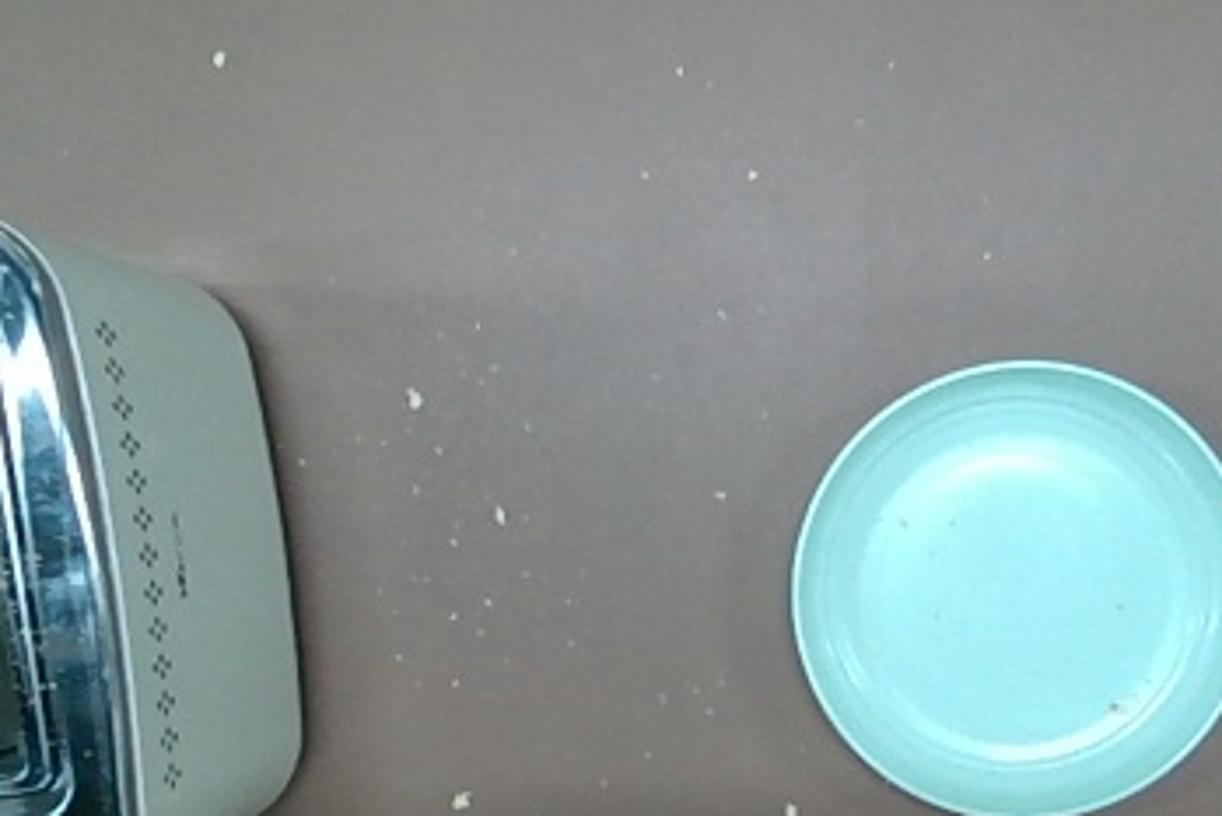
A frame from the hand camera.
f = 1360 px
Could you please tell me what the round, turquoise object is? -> A plate
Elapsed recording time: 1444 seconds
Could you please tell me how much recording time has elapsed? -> The elapsed recording time is 1444 seconds.
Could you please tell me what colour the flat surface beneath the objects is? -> Greyish brown
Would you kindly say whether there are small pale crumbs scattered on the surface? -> Yes, there are
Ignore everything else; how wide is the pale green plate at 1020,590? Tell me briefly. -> Measured across, the pale green plate at 1020,590 comes to 19.9 cm.
